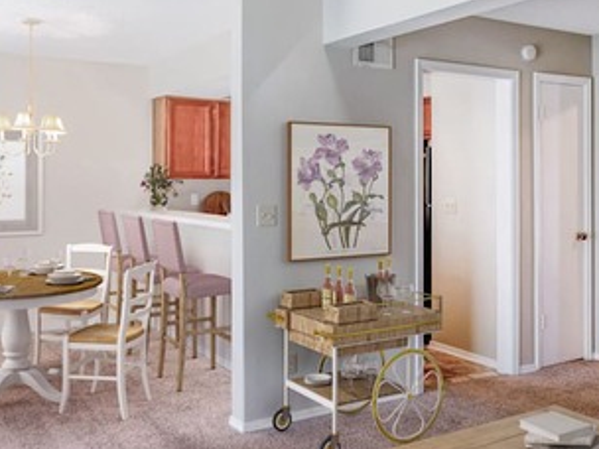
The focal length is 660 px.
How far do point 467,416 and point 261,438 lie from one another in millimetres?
1296

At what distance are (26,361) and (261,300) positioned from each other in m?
1.77

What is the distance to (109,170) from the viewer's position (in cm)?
668

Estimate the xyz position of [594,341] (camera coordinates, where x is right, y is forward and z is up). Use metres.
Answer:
(2.37, 5.59, -0.93)

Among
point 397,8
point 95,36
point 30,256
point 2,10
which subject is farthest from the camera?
point 30,256

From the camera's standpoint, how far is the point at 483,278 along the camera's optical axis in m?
5.38

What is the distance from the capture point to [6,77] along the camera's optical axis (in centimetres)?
601

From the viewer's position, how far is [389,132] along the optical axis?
14.3 ft

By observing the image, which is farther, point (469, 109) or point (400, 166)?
point (469, 109)

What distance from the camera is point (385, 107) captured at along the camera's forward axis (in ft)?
14.3

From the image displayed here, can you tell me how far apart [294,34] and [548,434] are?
8.40ft

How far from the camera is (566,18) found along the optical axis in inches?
191

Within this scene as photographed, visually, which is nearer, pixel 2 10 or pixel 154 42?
pixel 2 10

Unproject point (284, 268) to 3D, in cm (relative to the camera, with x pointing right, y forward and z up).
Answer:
(-10, 404, -26)

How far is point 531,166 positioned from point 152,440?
3361 millimetres

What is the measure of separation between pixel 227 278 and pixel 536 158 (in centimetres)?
253

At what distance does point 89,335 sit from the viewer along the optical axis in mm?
4211

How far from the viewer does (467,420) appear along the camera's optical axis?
413 cm

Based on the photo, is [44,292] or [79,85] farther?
[79,85]

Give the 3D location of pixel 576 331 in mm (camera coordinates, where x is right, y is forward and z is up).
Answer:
(2207, 5537, -847)

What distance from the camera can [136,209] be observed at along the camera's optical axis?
6.81 m

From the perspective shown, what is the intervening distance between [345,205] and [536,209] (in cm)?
182

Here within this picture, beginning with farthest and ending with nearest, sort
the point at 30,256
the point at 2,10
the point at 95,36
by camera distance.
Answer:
the point at 30,256
the point at 95,36
the point at 2,10
